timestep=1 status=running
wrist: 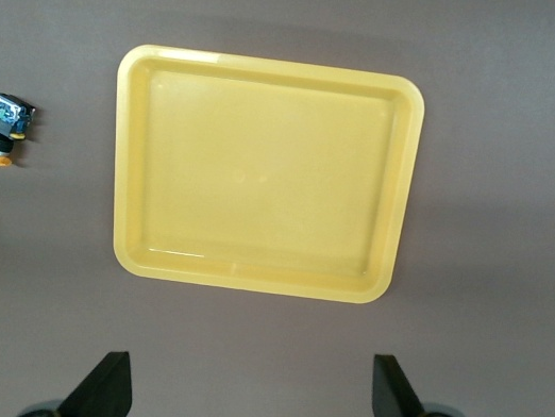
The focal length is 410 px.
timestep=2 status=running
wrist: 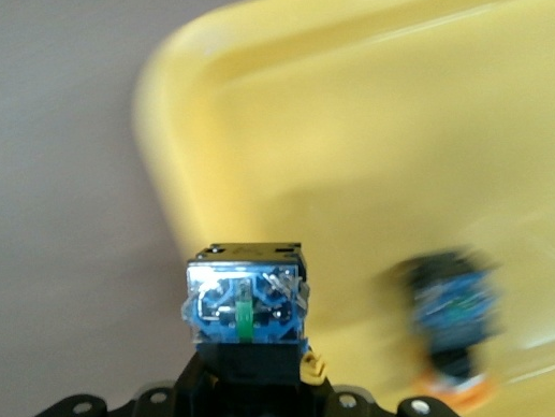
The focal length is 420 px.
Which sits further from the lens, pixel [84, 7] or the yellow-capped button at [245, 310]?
pixel [84, 7]

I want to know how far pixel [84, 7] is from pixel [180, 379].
~148 mm

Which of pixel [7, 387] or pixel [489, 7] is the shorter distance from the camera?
pixel [489, 7]

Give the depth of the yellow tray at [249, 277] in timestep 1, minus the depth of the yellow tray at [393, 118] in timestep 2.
305 mm

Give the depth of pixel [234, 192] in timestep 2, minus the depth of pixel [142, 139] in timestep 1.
-291 mm

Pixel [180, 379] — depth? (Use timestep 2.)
~132 mm

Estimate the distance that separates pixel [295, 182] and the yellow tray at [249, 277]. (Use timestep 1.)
~127 mm

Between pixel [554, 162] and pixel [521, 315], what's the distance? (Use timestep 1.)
~197 mm

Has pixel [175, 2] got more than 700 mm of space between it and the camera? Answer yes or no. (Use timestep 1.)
no

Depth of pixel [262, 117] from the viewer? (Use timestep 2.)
~188 mm

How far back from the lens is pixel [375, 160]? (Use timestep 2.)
~200 mm

